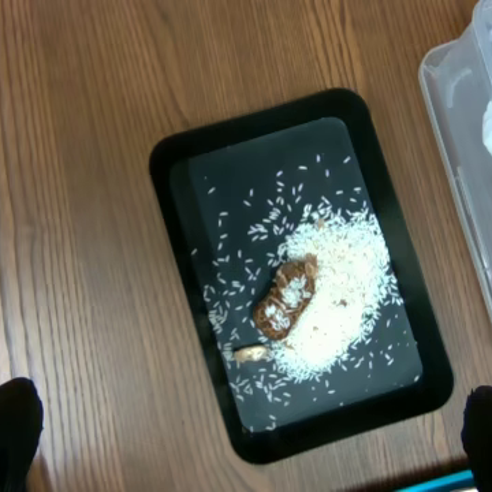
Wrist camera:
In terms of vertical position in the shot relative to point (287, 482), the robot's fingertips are further up.
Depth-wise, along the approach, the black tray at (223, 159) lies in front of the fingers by 320 millimetres.
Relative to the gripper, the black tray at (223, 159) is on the left.
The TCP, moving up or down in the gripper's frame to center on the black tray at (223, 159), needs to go 31 millimetres down.
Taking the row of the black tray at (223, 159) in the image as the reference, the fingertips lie below it.
